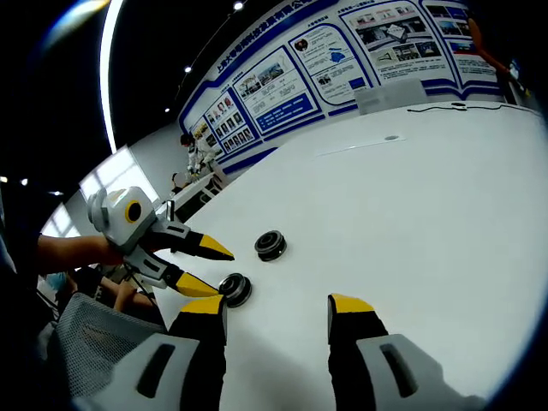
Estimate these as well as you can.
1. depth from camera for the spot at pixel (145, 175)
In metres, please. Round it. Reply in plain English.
In camera coordinates, the spot at pixel (145, 175) has a depth of 3.2 meters.
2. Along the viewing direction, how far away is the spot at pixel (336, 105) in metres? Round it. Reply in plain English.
Looking through the camera, the spot at pixel (336, 105) is about 1.9 meters away.
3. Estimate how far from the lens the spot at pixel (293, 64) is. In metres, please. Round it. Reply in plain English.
In this image, the depth of the spot at pixel (293, 64) is roughly 1.7 meters.
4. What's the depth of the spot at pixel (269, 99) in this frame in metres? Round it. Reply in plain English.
The spot at pixel (269, 99) sits 2.3 meters from the camera.
